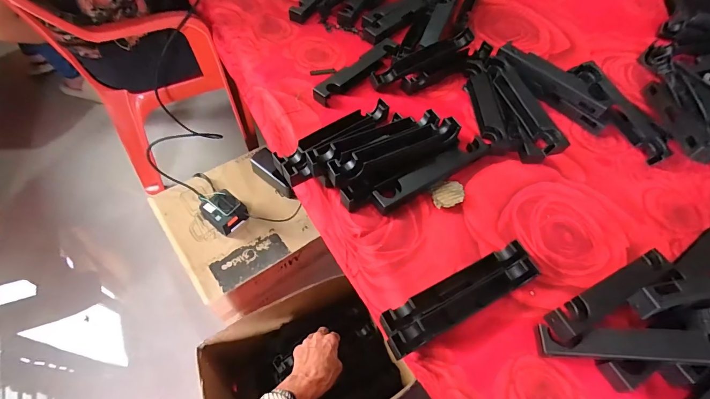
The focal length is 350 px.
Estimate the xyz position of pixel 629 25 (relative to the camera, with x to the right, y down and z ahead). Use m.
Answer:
(0.603, -0.383, 0.773)

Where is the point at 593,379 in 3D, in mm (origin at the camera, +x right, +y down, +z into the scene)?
(257, 194, 378)

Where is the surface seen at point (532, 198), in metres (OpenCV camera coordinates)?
(0.256, -0.002, 0.505)

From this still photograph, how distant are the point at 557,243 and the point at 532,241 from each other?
0.033 metres

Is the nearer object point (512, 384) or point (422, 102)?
point (512, 384)

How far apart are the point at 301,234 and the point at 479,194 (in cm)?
44.3

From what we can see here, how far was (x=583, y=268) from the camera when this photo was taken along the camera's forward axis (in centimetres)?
44.8

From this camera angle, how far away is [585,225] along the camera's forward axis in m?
0.489

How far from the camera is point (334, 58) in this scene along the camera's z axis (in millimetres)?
666

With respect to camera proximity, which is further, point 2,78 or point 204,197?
point 2,78

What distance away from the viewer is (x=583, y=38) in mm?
748

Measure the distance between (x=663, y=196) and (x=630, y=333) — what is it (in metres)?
0.265

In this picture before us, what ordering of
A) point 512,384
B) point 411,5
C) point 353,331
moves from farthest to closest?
point 411,5, point 353,331, point 512,384

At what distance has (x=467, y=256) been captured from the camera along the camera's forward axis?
17.92 inches

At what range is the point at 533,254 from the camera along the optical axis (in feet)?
1.505

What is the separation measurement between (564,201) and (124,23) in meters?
0.925

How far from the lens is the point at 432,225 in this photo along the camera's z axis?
1.573ft

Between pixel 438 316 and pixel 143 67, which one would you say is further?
pixel 143 67

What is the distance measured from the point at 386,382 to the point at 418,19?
0.692 m

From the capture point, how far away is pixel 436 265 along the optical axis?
1.469 ft

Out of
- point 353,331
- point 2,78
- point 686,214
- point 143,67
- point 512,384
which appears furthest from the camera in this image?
point 2,78

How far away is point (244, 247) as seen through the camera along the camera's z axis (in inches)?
30.96

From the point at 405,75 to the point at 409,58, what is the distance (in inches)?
1.60
